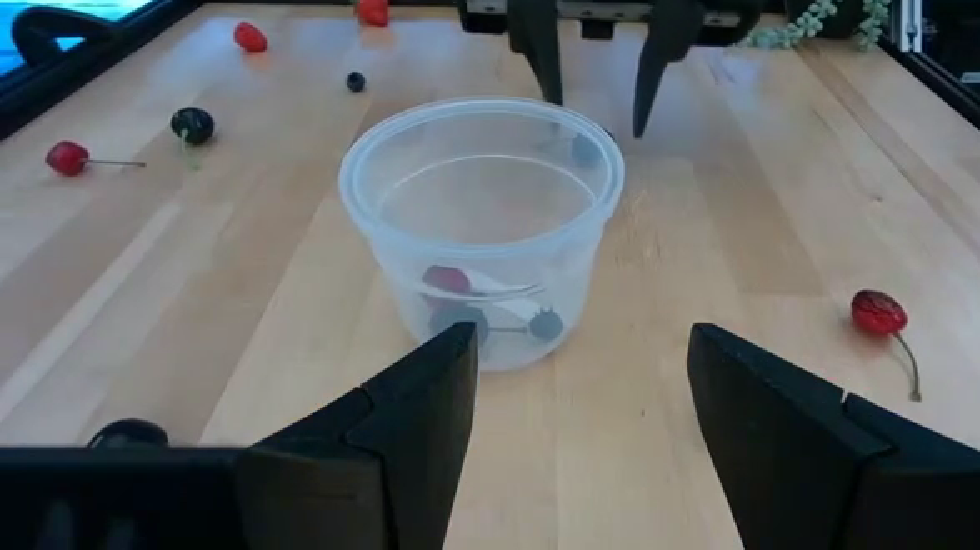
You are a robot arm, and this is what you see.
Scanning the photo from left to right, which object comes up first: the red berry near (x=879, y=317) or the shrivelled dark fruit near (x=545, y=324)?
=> the shrivelled dark fruit
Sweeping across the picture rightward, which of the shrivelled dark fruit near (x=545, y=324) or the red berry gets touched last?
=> the red berry
